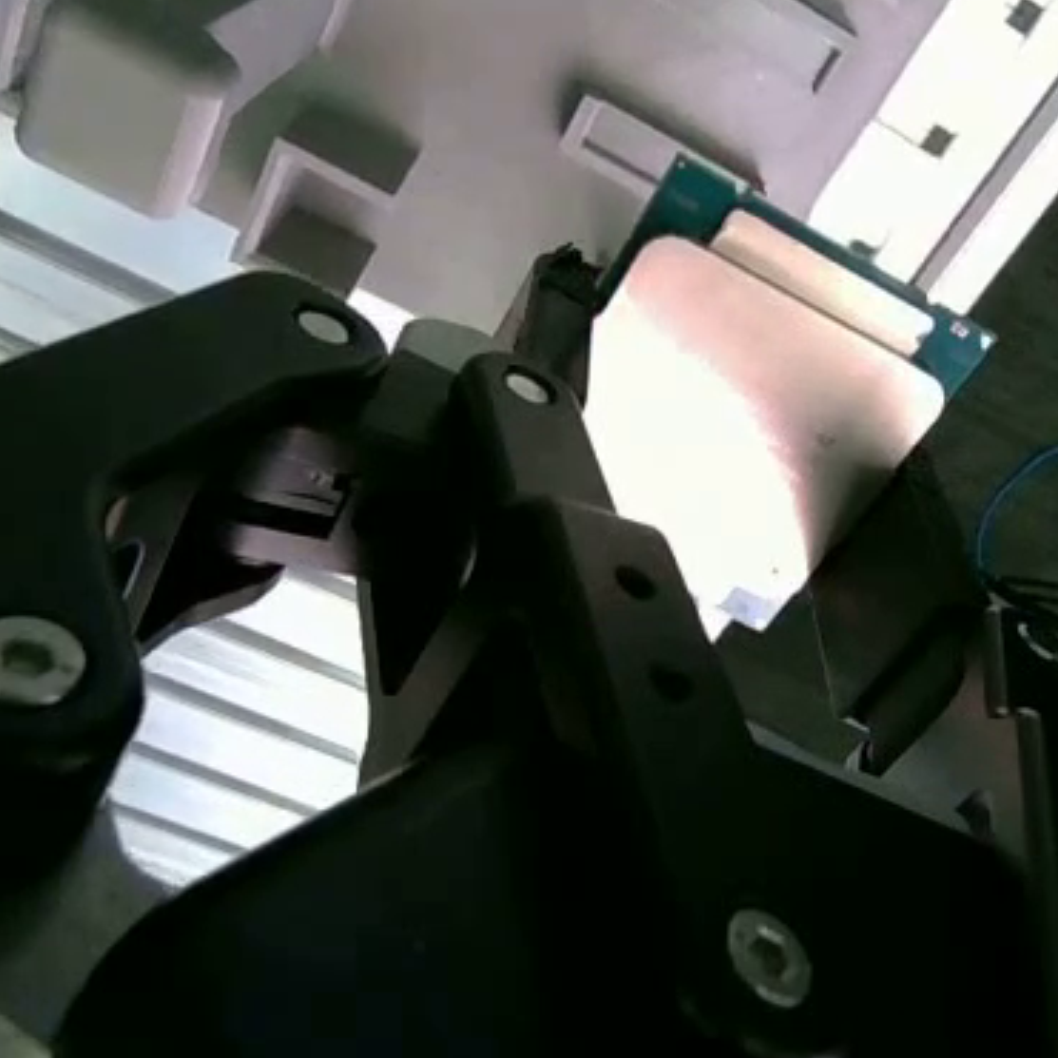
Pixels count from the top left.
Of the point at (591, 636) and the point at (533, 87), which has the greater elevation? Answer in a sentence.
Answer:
The one that's higher is the point at (591, 636).
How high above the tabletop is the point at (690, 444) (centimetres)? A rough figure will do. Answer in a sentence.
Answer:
The point at (690, 444) is 20cm above the tabletop.
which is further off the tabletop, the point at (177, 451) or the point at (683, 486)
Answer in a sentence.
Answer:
The one that's higher is the point at (177, 451).
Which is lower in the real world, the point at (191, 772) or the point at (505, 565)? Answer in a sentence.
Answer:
The one that's lower is the point at (191, 772).
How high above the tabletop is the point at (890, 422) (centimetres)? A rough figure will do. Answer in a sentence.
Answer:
Relative to the tabletop, the height of the point at (890, 422) is 19cm.
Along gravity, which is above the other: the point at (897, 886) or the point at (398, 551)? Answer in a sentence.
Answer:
Of the point at (897, 886) and the point at (398, 551), the point at (897, 886) is higher.
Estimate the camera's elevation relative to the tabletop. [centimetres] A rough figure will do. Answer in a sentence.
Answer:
The camera is 32cm above the tabletop.
